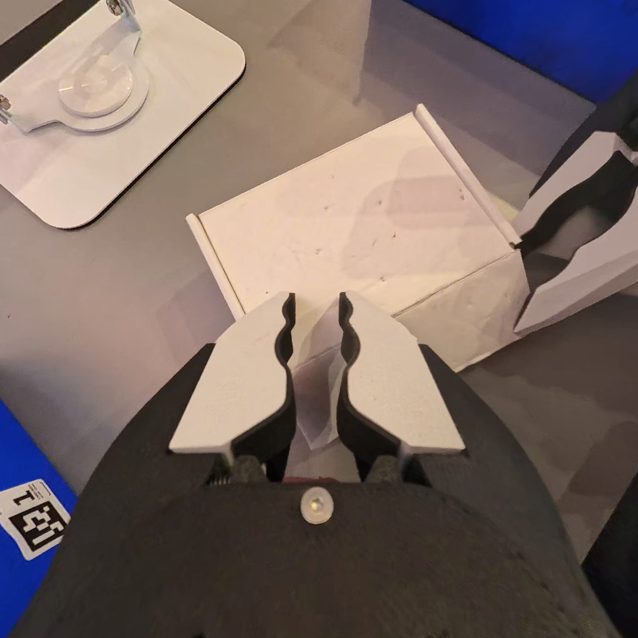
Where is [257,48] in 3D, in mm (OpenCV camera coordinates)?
(-56, -249, 246)

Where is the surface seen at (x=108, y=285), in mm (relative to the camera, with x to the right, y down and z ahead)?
(-160, -26, 204)

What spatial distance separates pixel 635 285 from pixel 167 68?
1.368 ft

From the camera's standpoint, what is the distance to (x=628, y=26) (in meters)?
0.181

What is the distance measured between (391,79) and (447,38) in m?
0.069

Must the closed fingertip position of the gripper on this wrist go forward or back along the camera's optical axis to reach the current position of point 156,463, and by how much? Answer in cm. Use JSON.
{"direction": "back", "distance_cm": 8.4}

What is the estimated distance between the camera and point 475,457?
6.0 cm

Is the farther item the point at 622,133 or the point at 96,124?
the point at 96,124

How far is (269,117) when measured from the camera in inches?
9.08

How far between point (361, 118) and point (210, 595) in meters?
0.288

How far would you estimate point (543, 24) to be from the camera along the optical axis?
0.205m

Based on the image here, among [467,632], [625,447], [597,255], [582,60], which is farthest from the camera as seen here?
[582,60]

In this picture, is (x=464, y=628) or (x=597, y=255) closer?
(x=464, y=628)

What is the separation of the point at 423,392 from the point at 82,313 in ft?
0.792

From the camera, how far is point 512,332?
16.0 centimetres

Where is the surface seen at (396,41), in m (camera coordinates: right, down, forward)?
(0.070, -0.252, 0.243)

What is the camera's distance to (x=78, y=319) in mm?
199

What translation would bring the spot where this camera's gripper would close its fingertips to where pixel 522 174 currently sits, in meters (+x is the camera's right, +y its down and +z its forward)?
(0.161, -0.104, 0.070)

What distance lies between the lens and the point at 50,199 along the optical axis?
0.709ft

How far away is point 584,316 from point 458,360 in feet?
0.370

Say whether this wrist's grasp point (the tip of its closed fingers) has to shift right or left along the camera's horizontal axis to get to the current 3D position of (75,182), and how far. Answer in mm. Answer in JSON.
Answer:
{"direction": "left", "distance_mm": 199}

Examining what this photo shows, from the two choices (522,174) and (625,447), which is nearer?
(625,447)

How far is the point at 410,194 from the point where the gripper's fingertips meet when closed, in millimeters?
81

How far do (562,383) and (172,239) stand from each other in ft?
0.986

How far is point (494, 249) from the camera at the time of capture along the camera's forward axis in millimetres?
146

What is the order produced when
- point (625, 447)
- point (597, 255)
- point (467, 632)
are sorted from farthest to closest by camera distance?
point (625, 447)
point (597, 255)
point (467, 632)

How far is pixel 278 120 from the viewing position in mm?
230
